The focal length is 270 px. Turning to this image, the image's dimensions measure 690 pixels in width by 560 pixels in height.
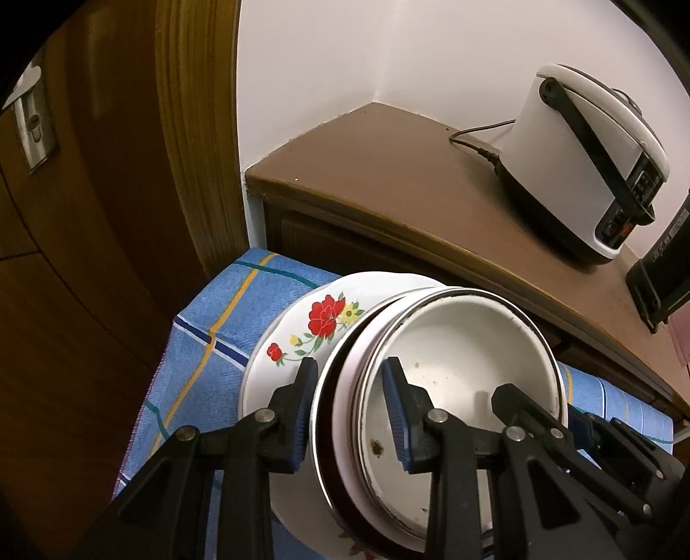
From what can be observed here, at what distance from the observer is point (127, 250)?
27.2 centimetres

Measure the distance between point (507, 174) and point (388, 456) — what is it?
0.304 metres

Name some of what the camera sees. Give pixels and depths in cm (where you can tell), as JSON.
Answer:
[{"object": "white enamel bowl", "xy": [466, 353], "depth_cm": 13.3}, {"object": "brown cabinet", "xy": [387, 172], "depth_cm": 24.6}, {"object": "white rice cooker", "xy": [573, 172]}, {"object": "wooden door", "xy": [65, 215]}, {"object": "blue checked cloth", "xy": [215, 318], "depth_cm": 18.4}]

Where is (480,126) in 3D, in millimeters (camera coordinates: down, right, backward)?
(-344, 266, -401)

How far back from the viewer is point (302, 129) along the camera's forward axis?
0.874 feet

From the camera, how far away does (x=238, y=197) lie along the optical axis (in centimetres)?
20.6

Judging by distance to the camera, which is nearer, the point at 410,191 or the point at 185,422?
the point at 185,422

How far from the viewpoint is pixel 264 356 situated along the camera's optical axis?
5.09 inches

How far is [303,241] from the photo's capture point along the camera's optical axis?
0.261 m

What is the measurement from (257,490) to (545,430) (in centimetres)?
11.3

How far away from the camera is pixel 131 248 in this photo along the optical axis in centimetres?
25.6

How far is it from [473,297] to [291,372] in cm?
9.8

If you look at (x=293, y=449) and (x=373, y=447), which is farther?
(x=373, y=447)

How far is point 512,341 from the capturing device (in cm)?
11.5

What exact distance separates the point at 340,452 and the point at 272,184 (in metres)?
0.213

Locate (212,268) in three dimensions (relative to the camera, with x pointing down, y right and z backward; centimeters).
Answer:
(-2.6, -12.3, -22.1)

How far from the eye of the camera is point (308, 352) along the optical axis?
0.144 m

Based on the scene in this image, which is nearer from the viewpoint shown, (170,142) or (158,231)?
(170,142)
